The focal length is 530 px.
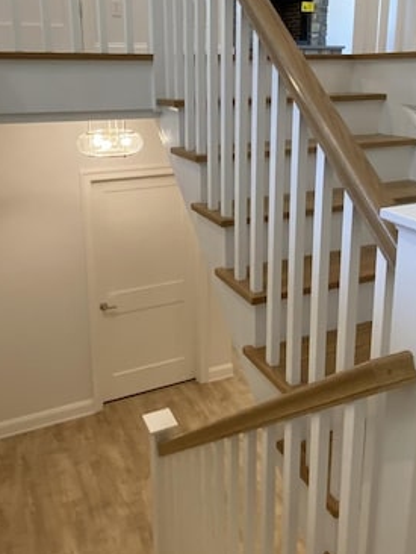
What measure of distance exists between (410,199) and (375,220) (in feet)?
3.38

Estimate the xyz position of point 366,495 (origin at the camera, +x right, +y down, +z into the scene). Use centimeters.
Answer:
(34, 44, 121)

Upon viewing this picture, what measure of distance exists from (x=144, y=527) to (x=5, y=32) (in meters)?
2.87

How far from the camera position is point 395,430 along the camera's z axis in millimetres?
1083

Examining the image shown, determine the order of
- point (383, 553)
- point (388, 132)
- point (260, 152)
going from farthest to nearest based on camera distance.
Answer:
point (388, 132), point (260, 152), point (383, 553)

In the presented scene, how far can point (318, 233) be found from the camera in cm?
120

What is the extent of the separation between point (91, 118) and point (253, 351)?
108 centimetres

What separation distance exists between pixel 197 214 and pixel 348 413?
3.27 ft

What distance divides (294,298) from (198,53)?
3.06ft

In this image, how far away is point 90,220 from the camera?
381 centimetres

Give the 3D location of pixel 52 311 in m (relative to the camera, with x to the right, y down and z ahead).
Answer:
(-1.12, 0.20, 3.90)

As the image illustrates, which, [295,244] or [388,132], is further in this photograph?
[388,132]

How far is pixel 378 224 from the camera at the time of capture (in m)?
1.01

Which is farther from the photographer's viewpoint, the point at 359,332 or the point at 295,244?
the point at 359,332

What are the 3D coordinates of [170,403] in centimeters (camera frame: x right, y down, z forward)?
(-30, 94, 443)

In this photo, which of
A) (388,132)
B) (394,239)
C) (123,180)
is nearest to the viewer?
(394,239)

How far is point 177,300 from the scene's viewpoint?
4396 mm

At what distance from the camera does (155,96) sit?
2058 mm

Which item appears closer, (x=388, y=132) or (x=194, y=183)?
(x=194, y=183)

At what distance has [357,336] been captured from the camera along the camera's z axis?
1712mm

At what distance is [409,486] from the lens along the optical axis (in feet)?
3.56

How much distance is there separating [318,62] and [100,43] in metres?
1.08

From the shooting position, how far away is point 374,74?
2367mm
